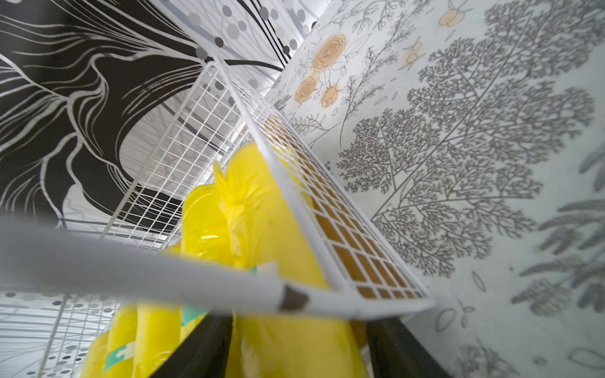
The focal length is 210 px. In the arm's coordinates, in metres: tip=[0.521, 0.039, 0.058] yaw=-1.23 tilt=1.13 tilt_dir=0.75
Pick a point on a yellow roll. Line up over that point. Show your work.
Yellow roll: pixel (93, 366)
Spot straight below the gripper: (342, 311)
Offset right in the image ≈ -0.213 m
Offset up in the image ≈ -0.039 m
Image right, in the arm's axes = (cos(yaw), sin(yaw)) = (cos(-1.23), sin(-1.23)) = (0.334, -0.942)
Image up, in the arm's axes = (-sin(yaw), cos(yaw)) = (0.942, 0.334)
Move = offset right × image right + offset up × image up = -0.213 × (0.334, -0.942) + (-0.039) × (0.942, 0.334) = (-0.108, 0.188) m
Goal = tip + move = (0.521, 0.039) + (-0.108, 0.188) = (0.413, 0.227) m
Length of the move = √((-0.108)² + 0.188²) = 0.217 m
Lined up already (within 0.02 m)? 0.217 ≥ 0.02, so no
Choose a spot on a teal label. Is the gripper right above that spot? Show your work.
Teal label: pixel (123, 353)
Spot straight below the gripper: (342, 311)
Offset right in the image ≈ -0.160 m
Offset up in the image ≈ -0.026 m
Image right, in the arm's axes = (cos(yaw), sin(yaw)) = (cos(-1.23), sin(-1.23)) = (0.334, -0.942)
Image up, in the arm's axes = (-sin(yaw), cos(yaw)) = (0.942, 0.334)
Move = offset right × image right + offset up × image up = -0.160 × (0.334, -0.942) + (-0.026) × (0.942, 0.334) = (-0.078, 0.142) m
Goal = tip + move = (0.521, 0.039) + (-0.078, 0.142) = (0.443, 0.181) m
Length of the move = √((-0.078)² + 0.142²) = 0.162 m
Lined up (within 0.02 m)? 0.162 ≥ 0.02, so no
